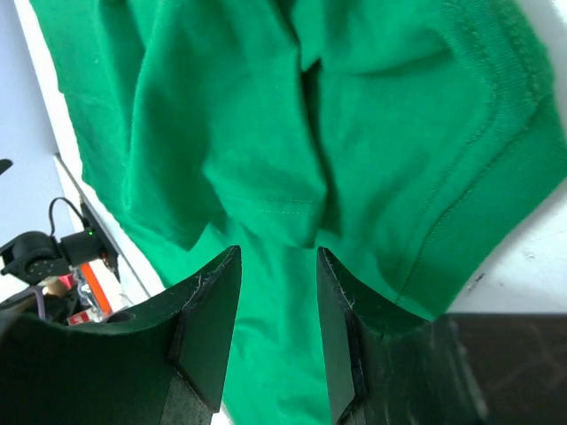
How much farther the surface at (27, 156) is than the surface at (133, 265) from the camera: 23 cm.
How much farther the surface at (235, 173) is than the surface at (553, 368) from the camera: 16 cm.
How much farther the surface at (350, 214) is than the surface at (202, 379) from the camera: 7 cm.
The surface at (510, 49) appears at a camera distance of 8 cm.
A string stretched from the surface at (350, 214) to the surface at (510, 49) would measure 9 cm.
